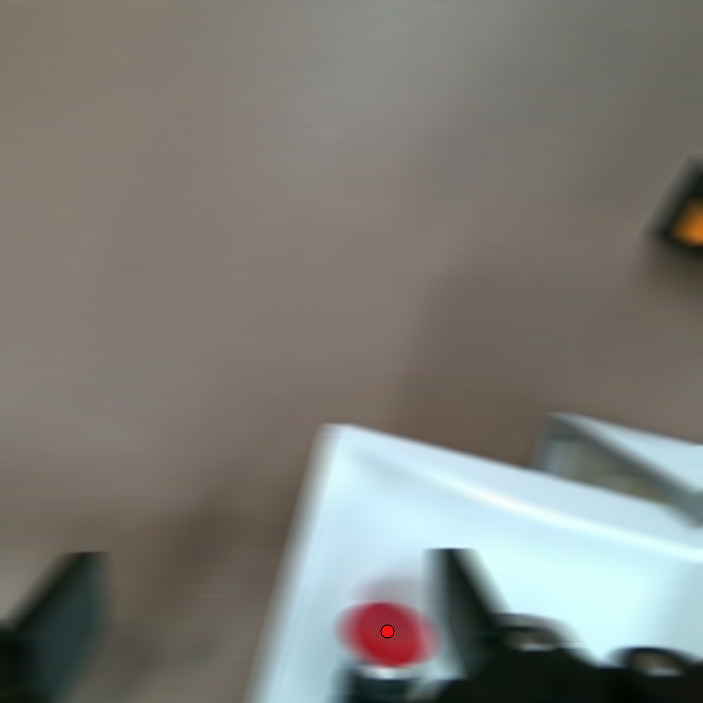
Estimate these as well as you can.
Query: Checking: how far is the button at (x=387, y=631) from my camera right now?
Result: The button at (x=387, y=631) sits about 25.7 cm away.
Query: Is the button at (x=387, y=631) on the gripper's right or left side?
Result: Right!
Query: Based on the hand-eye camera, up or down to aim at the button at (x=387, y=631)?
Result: In the picture, down.
